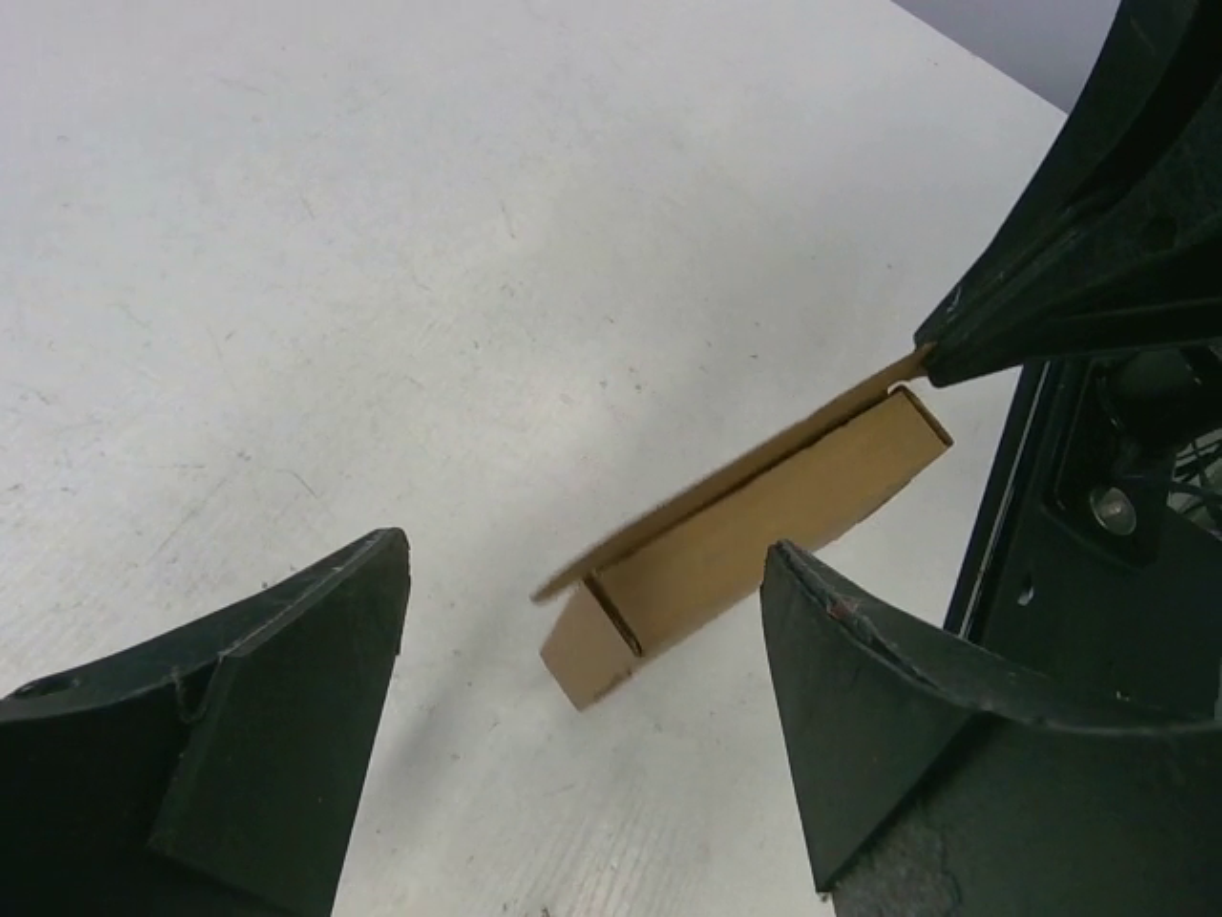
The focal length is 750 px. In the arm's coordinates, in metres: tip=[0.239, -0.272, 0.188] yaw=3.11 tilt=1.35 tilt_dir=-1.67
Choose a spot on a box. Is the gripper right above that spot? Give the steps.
Box: at (684, 562)
Going straight down, the gripper lands at: (487, 692)
Offset right in the picture ≈ 0.037 m
Offset up in the picture ≈ 0.015 m
Picture right, in the arm's axes = (cos(yaw), sin(yaw)) = (cos(3.11), sin(3.11)) = (-1.000, 0.032)
Picture up, in the arm's axes = (-sin(yaw), cos(yaw)) = (-0.032, -1.000)
Move = offset right × picture right + offset up × picture up = 0.037 × (-1.000, 0.032) + 0.015 × (-0.032, -1.000) = (-0.037, -0.014) m
New position = tip + move = (0.239, -0.272) + (-0.037, -0.014) = (0.202, -0.286) m
Distance to move = √((-0.037)² + (-0.014)²) = 0.040 m
Lined up (within 0.02 m)? 0.040 ≥ 0.02, so no
